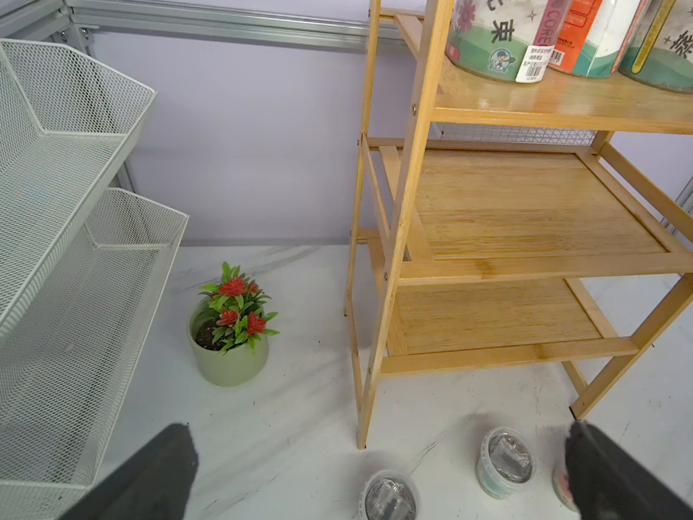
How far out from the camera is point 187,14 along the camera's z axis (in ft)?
1.708

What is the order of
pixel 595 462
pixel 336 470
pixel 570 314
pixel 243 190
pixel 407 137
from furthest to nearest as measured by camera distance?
1. pixel 243 190
2. pixel 336 470
3. pixel 570 314
4. pixel 407 137
5. pixel 595 462

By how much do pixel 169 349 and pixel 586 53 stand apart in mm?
648

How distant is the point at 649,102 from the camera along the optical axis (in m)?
0.267

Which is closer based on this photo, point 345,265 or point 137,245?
point 137,245

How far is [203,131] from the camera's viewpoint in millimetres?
662

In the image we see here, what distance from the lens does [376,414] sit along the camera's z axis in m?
0.571

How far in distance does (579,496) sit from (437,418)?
1.684ft

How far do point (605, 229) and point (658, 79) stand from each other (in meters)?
0.147

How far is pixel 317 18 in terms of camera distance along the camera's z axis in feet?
1.777

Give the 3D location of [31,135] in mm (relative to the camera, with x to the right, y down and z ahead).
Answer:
(-341, -130, 446)

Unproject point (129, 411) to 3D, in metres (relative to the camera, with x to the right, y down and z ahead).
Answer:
(-0.289, 0.190, 0.565)

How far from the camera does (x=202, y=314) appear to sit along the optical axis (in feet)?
1.880

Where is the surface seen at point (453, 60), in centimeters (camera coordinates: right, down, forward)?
(7.8, -13.7, 26.2)

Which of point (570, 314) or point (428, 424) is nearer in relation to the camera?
point (570, 314)

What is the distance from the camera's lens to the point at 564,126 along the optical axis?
22.9 centimetres

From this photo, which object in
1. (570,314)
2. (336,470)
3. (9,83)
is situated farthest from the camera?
(336,470)

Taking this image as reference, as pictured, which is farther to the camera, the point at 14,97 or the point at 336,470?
the point at 336,470

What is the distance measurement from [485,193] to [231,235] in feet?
1.844

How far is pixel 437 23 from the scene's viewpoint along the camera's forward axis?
18.2 cm

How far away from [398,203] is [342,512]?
397 mm

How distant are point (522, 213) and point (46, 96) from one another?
1.717 feet

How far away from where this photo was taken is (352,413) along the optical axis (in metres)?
0.572
